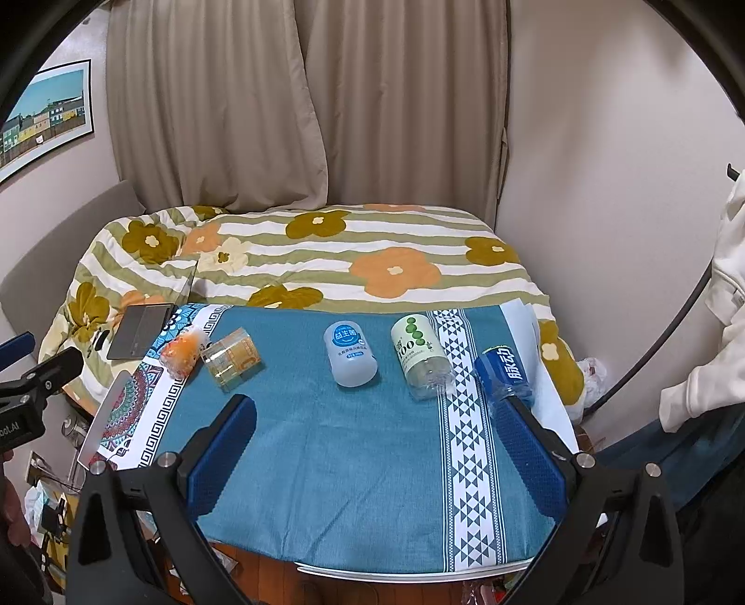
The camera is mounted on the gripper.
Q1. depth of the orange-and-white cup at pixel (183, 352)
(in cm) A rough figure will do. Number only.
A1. 36

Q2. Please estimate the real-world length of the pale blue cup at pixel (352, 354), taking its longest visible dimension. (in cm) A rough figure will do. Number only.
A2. 9

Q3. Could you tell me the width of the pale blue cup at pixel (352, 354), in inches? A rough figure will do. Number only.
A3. 2

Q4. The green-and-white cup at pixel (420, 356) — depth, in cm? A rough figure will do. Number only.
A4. 35

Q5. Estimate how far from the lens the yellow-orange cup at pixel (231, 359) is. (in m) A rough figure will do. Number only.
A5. 0.36

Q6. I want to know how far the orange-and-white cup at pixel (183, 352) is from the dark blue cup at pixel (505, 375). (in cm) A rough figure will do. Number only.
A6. 46

